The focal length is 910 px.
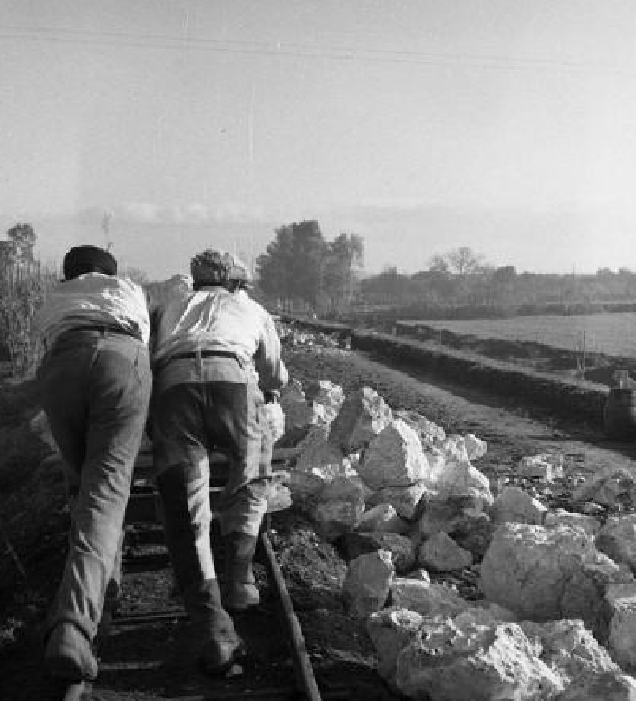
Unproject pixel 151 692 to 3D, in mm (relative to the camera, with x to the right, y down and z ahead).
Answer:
(-679, 1391, 3702)

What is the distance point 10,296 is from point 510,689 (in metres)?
25.4

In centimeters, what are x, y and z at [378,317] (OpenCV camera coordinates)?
(373, -202, 5596)

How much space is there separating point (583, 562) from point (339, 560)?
65.9 inches

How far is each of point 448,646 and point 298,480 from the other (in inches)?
122

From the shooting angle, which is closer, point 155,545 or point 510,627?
point 510,627

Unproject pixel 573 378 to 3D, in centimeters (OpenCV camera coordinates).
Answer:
(538, 60, 1905)

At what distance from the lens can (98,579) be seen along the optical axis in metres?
3.61

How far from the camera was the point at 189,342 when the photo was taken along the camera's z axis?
4.14m

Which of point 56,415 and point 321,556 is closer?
point 56,415

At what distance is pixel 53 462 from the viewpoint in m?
9.76

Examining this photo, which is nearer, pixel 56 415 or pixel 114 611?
pixel 56 415

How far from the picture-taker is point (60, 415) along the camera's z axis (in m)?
3.88

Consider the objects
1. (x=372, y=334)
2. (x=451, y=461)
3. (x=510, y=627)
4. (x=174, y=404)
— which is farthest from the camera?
(x=372, y=334)

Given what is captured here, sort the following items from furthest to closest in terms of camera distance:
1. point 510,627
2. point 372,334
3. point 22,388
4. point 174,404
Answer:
1. point 372,334
2. point 22,388
3. point 174,404
4. point 510,627

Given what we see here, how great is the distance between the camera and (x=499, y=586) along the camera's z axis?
4523 mm

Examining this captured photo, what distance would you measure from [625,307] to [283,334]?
28.3 m

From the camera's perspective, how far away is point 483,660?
3.23 metres

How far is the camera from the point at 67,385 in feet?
12.6

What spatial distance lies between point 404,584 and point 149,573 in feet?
5.58

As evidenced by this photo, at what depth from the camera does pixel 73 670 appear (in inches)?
133

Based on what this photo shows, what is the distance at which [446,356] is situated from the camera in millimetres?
22446

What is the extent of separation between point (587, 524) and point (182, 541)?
2737mm
